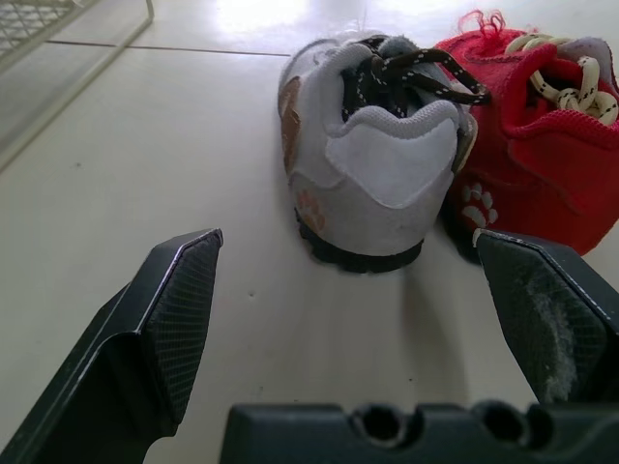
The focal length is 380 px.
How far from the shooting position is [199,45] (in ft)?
0.884

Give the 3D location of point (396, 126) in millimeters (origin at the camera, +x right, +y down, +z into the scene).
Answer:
(25, -30, 109)

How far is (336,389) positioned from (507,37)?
15.6 centimetres

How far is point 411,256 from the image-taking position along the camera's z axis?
0.146m

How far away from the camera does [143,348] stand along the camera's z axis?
61 mm

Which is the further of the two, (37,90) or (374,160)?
(37,90)

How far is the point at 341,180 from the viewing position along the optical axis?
11.8cm

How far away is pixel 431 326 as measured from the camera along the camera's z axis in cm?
13.1

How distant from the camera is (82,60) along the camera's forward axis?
0.835 ft

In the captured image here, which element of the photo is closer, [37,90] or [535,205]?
[535,205]

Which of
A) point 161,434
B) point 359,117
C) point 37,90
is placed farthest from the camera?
point 37,90

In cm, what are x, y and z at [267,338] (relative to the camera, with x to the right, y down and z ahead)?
(-1.4, 3.6, 12.6)

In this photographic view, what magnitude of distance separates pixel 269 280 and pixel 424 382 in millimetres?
64

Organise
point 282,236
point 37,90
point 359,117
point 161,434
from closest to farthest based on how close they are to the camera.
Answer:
point 161,434
point 359,117
point 282,236
point 37,90

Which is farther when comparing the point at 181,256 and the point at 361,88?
the point at 361,88

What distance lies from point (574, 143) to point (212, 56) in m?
0.229

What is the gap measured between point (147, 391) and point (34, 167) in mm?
171

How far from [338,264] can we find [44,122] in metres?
0.187

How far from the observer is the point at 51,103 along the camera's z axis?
0.222 m

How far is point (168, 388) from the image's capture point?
0.066 m

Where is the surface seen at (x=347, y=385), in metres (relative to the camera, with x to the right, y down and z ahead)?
(0.012, 0.049, 0.118)

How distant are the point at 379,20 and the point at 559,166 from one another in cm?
24.1

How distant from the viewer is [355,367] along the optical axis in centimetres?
12.2
